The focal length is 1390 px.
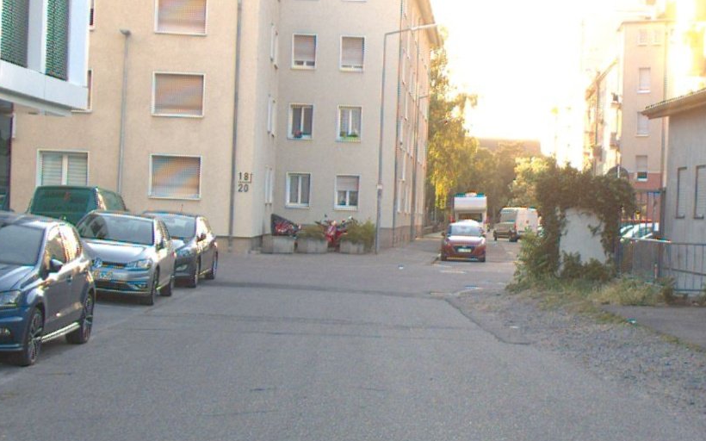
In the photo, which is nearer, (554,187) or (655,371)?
(655,371)

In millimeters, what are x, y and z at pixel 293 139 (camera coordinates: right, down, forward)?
(-2804, -3622, 65784)

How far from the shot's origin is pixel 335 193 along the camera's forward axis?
65.7 meters

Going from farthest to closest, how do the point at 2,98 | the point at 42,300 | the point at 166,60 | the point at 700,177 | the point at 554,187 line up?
the point at 166,60 → the point at 554,187 → the point at 700,177 → the point at 2,98 → the point at 42,300

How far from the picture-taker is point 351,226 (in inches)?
2144

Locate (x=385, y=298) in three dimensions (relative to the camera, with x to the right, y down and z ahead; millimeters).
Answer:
(673, 1534, 28653)

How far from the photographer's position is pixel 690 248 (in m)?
28.8

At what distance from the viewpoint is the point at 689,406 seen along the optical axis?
466 inches

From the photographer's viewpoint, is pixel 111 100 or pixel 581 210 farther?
pixel 111 100

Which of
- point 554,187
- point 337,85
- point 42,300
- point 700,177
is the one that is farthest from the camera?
point 337,85

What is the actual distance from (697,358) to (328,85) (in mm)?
50889

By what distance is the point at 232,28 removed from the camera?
49.1m

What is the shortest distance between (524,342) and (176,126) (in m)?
32.0

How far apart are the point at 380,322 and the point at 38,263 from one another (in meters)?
7.78

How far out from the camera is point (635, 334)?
18.5m

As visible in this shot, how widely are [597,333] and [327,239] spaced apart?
111ft

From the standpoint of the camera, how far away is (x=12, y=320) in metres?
14.0

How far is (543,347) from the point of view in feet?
58.7

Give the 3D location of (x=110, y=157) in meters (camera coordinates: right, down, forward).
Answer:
(-8.43, -2.11, 49.12)

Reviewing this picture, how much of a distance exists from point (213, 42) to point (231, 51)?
673mm

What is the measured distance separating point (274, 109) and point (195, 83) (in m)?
10.8

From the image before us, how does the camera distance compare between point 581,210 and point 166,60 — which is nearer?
point 581,210

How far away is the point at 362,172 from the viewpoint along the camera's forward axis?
65526mm
